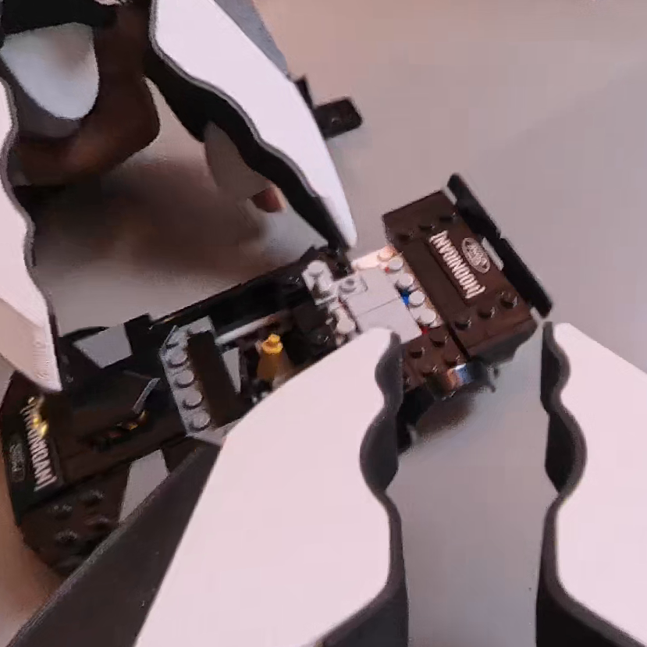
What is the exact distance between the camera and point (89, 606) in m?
0.08

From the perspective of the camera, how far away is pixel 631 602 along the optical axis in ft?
0.20

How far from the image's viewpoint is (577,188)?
0.24 meters

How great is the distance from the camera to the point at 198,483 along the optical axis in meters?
0.09

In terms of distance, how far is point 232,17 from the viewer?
219mm

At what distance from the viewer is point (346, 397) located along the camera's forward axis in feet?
0.35
